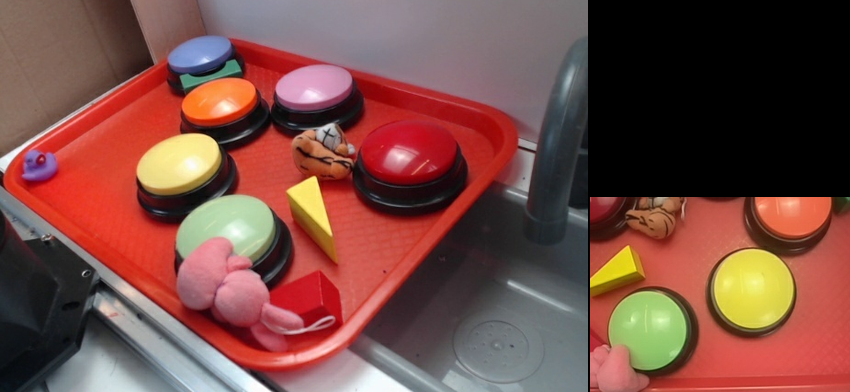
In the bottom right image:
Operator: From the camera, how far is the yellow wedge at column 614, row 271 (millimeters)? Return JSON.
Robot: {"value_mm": 257}
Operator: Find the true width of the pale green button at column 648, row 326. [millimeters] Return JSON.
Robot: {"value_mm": 70}
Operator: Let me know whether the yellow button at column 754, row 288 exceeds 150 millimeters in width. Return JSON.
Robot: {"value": false}
